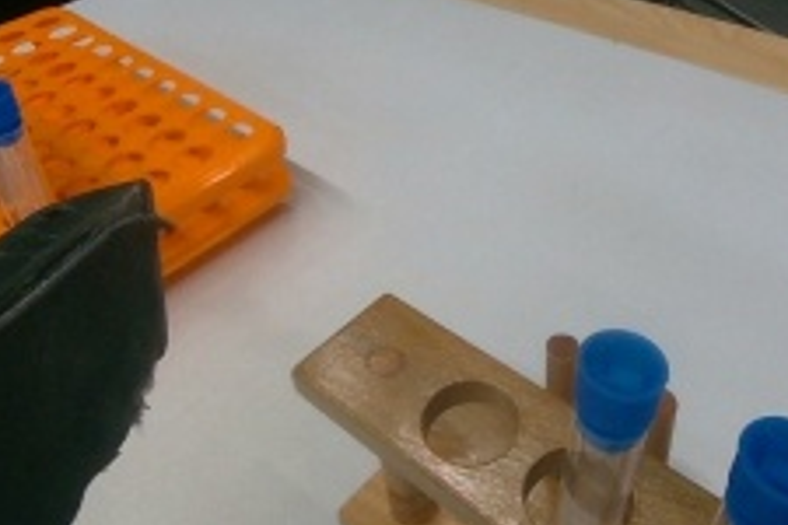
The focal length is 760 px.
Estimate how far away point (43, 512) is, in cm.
6.5
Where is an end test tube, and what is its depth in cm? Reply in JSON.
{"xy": [621, 362], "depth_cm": 14.1}
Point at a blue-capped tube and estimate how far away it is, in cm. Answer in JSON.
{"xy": [8, 166], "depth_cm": 27.3}
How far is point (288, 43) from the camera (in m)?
0.520
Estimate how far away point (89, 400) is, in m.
0.071
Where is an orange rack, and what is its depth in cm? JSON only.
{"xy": [127, 124], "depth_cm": 36.6}
